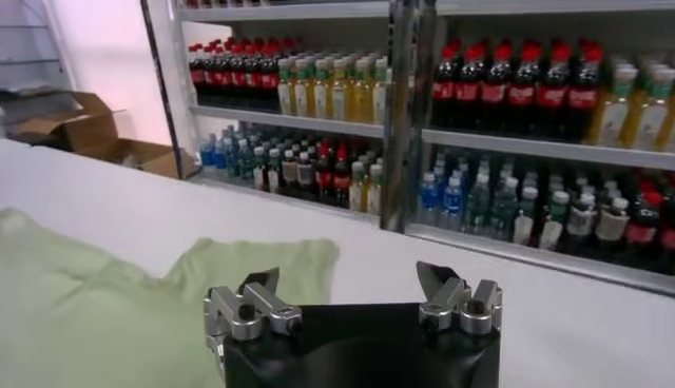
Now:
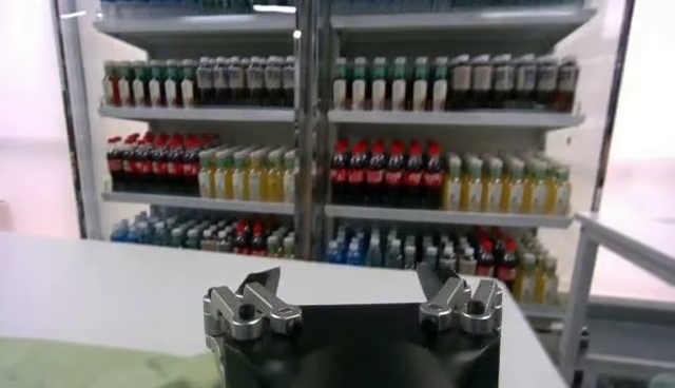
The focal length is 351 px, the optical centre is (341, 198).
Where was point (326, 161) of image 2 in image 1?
[429, 71]
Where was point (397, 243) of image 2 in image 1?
[512, 182]
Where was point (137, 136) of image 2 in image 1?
[218, 43]
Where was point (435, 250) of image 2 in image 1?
[565, 196]
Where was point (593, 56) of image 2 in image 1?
out of view
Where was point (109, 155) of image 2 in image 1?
[190, 65]
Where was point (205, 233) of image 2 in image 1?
[286, 153]
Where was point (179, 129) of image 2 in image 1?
[261, 32]
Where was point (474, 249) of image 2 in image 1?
[627, 200]
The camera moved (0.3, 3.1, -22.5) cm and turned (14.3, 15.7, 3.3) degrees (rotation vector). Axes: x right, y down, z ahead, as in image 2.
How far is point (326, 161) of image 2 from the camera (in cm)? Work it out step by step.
Match in image 1: (429, 71)
Lens distortion: small
Corrected for the turn = (429, 71) rotated by (-14.3, -15.7, -3.3) degrees = (324, 164)
Shift in y = 164 - 161 = 3 px, too small to triangulate
Estimated depth ~ 137.5 cm
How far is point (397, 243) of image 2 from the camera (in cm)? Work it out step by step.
Match in image 1: (512, 182)
Lens distortion: small
Corrected for the turn = (512, 182) rotated by (-14.3, -15.7, -3.3) degrees = (407, 262)
Shift in y = 262 - 243 = 19 px
Pixels from centre = 262 - 198 = 64 px
Depth = (focal length * move down - pixels from centre * move ahead) / shift = (351 * 3.1 - 64 * (-22.5)) / 19 = (1088.1 - (-1440)) / 19 = 2528.1 / 19 = 133.1 cm
